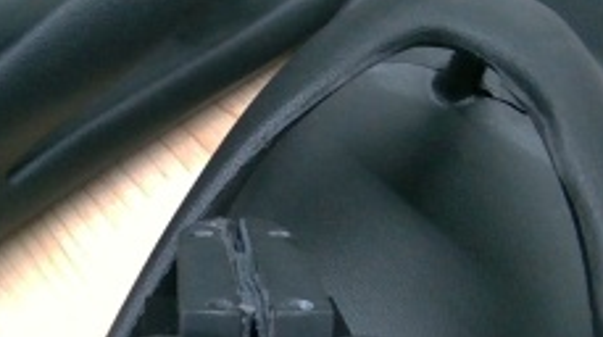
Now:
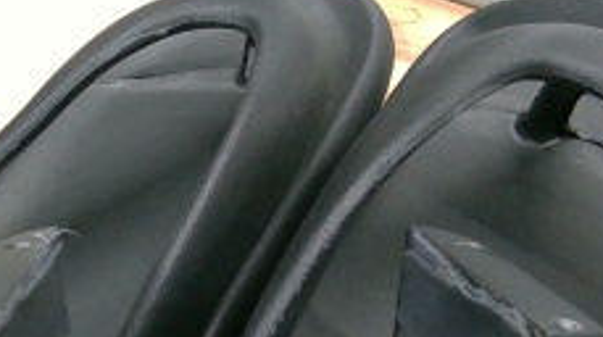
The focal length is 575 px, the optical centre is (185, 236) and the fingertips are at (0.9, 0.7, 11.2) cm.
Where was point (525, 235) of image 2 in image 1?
[428, 199]
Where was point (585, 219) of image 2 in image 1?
[487, 184]
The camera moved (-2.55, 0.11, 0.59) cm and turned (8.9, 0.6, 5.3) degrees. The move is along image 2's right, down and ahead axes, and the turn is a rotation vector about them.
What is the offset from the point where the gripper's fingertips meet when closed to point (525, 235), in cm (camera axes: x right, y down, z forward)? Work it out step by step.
Same point in image 1: (428, 199)
Lens distortion: small
Without the rotation = (428, 199) rotated by (-8.9, -0.6, -5.3) degrees = (420, 266)
Parallax in x = 420 − 525 = -105 px
Pixels from centre = 420 − 185 = 235 px
Depth = (focal length × move right − pixels from centre × move ahead) / parallax = (575 × (-2.55) − 235 × 0.59) / (-105) = (-1466.25 − 138.65) / (-105) = -1604.9 / (-105) = 15.3 cm
Right of the camera = (x − centre x) × depth / focal length = (525 − 185) × 15.3 / 575 = 9.0 cm
Down from the camera = (y − centre y) × depth / focal length = (235 − 236) × 15.3 / 575 = 0.0 cm
From the fingertips = (right, down, depth) − fingertips = (9.0, 0.0, 15.3) − (0.9, 0.7, 11.2) = (8.1, -0.7, 4.1) cm
Between the fingers? no
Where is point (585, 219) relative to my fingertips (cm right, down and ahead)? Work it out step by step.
Same point in image 1: (487, 184)
Lens distortion: small
Without the rotation = (487, 184) rotated by (-8.9, -0.6, -5.3) degrees = (476, 246)
Parallax in x = 476 − 585 = -109 px
Pixels from centre = 476 − 185 = 291 px
Depth = (focal length × move right − pixels from centre × move ahead) / parallax = (575 × (-2.55) − 291 × 0.59) / (-109) = (-1466.25 − 171.69) / (-109) = -1637.94 / (-109) = 15.0 cm
Right of the camera ≈ 10.6 cm
Down from the camera ≈ -0.4 cm
From the fingertips = (right, down, depth) − fingertips = (10.6, -0.4, 15.0) − (0.9, 0.7, 11.2) = (9.7, -1.1, 3.8) cm
Between the fingers? no
